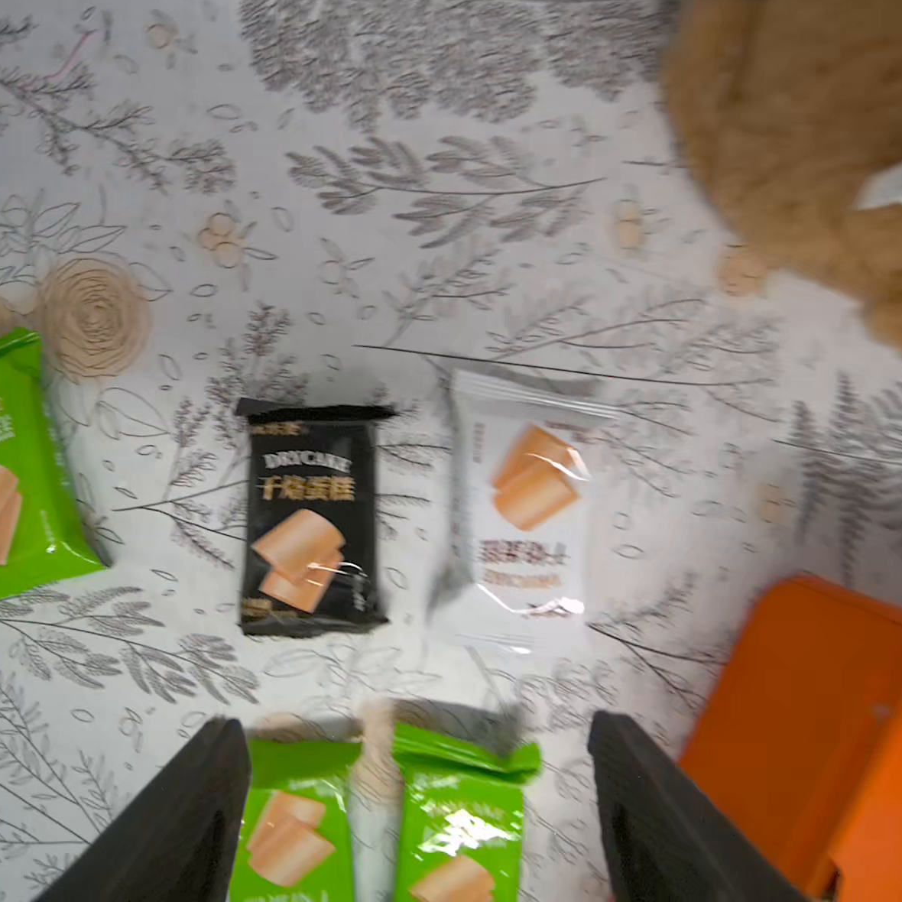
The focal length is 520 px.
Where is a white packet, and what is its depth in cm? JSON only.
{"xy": [530, 483], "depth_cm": 17.5}
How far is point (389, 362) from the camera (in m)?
0.186
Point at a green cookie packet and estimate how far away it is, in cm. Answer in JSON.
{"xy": [295, 861], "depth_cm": 17.9}
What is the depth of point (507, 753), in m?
0.196
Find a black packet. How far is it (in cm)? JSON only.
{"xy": [305, 598], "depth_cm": 17.4}
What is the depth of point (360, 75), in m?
0.180
